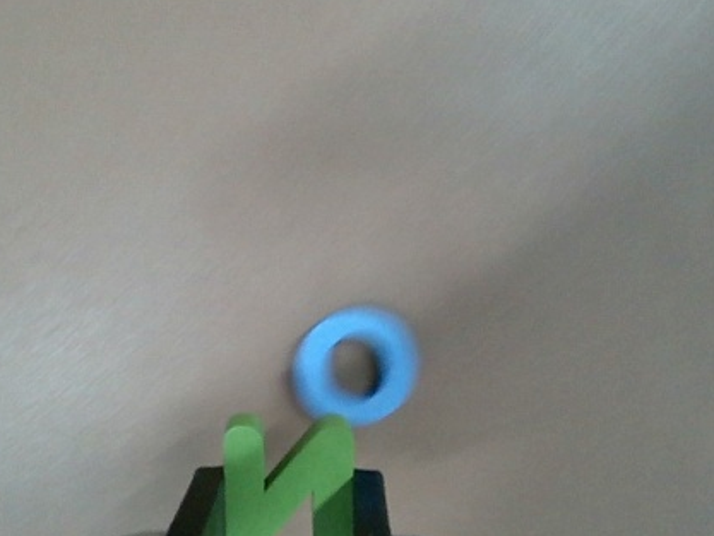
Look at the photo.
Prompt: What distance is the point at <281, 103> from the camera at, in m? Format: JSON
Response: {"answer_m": 0.188}

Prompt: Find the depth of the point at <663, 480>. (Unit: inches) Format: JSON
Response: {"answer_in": 7.9}

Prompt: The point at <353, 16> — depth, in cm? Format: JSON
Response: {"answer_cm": 18.8}

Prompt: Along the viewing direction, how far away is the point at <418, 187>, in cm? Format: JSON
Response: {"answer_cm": 19.1}

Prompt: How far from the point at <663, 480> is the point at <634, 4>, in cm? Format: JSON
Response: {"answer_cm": 14.0}

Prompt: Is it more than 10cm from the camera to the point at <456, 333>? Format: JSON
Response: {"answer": true}

